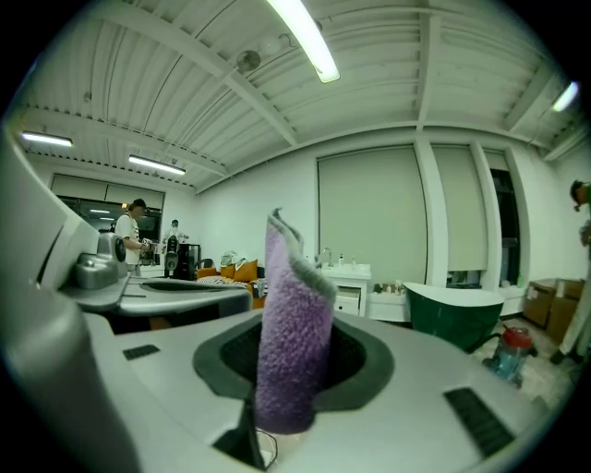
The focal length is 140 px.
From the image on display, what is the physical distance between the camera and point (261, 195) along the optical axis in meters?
2.480

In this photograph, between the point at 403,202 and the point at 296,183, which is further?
the point at 296,183

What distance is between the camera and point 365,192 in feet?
5.902

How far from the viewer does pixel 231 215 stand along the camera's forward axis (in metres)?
2.898

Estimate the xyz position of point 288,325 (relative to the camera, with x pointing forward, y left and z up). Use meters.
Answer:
(0.068, 0.004, -0.047)

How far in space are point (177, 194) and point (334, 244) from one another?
14.716ft

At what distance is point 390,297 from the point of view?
144.8 cm

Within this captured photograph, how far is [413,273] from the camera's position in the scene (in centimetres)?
147.3

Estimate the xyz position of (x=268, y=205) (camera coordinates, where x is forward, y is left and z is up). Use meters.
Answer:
(2.383, 0.497, 0.579)

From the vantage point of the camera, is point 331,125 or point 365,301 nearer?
point 365,301

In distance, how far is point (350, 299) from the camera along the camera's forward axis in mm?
1139

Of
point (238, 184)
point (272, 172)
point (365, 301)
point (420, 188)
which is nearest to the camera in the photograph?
point (365, 301)

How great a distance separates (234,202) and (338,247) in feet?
7.761

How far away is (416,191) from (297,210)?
5.635 ft

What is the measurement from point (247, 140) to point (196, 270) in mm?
3457

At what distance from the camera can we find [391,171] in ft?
5.312

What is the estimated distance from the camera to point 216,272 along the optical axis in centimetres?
269.7
